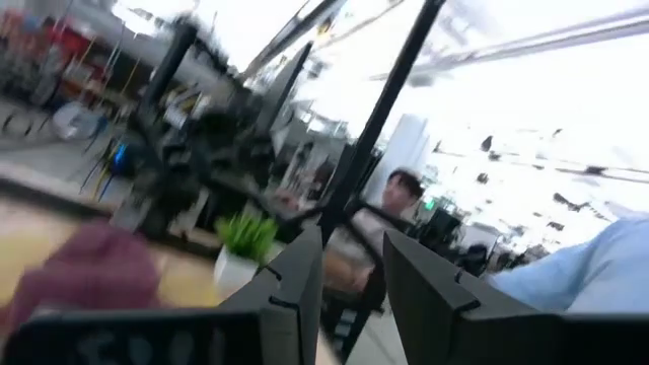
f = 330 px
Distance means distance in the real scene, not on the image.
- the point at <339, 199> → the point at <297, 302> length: 0.748 metres.
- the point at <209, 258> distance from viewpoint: 0.548 metres.
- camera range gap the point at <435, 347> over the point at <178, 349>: 0.033 metres.
